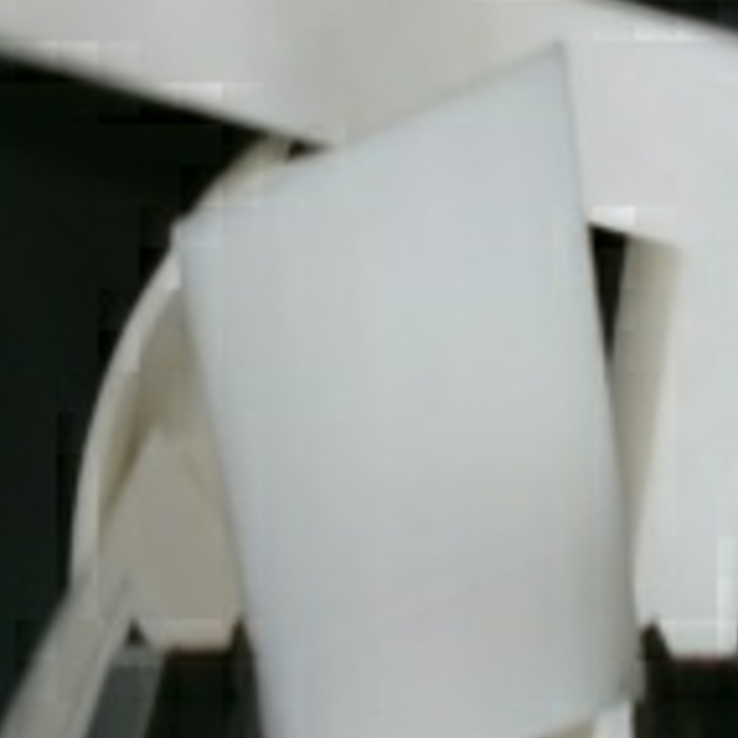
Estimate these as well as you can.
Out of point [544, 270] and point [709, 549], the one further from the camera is point [709, 549].
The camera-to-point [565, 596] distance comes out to 87 mm.
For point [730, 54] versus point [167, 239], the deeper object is point [167, 239].
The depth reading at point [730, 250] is 135 mm.
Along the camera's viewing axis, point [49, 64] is 166 mm out.
